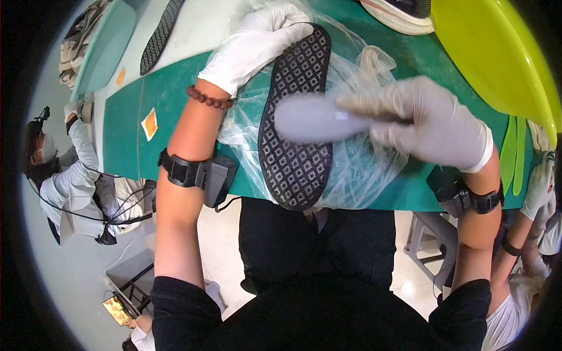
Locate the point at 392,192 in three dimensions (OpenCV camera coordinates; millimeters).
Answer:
(128, 25, 211)

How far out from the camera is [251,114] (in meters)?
0.220

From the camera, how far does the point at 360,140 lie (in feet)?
0.671

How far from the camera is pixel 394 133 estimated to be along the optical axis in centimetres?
14.5

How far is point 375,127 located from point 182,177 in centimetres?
22.6

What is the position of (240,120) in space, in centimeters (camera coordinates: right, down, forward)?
(-7.2, -7.1, 22.3)

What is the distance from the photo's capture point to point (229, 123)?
0.226 metres

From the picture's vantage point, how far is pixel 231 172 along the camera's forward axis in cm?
23.8

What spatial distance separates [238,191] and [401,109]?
0.221 metres

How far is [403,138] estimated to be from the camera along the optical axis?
140 mm

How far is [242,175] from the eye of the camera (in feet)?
0.777

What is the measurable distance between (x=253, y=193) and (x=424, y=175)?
239 millimetres

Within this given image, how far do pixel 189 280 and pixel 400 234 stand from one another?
1.116 meters

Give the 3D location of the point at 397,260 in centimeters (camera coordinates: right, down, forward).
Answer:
(68.8, 58.6, 96.6)

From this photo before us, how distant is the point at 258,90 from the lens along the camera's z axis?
21.2cm

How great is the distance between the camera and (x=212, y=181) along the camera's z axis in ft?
0.671
